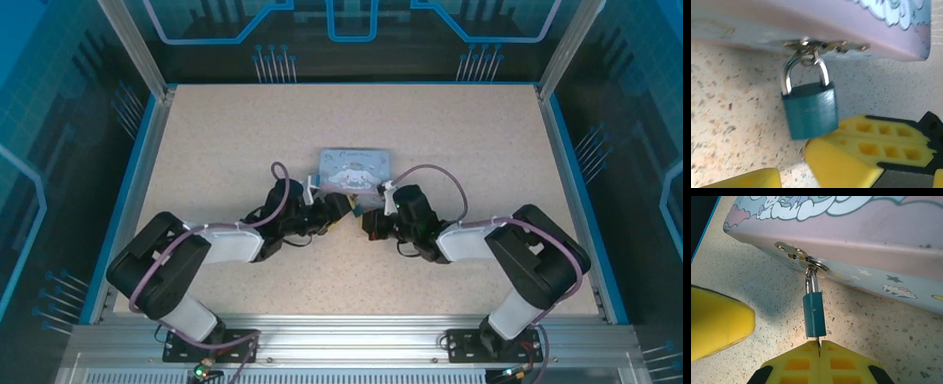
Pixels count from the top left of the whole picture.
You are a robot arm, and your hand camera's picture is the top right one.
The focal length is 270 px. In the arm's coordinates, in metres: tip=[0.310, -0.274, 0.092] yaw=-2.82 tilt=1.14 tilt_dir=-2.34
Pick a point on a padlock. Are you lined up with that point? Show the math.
Padlock: pixel (810, 111)
Spot straight below the gripper: (709, 150)
Gap right in the image ≈ 0.018 m
Gap up in the image ≈ 0.020 m
Image right, in the arm's axes = (cos(yaw), sin(yaw)) = (cos(-2.82), sin(-2.82)) = (-0.949, -0.316)
Image up, in the arm's axes = (-sin(yaw), cos(yaw)) = (0.316, -0.949)
Move = gap right × image right + gap up × image up = 0.018 × (-0.949, -0.316) + 0.020 × (0.316, -0.949) = (-0.011, -0.025) m
New position = tip + move = (0.310, -0.274) + (-0.011, -0.025) = (0.299, -0.299) m
Distance to move = √((-0.011)² + (-0.025)²) = 0.027 m
Lined up (within 0.02 m)? 0.027 ≥ 0.02, so no
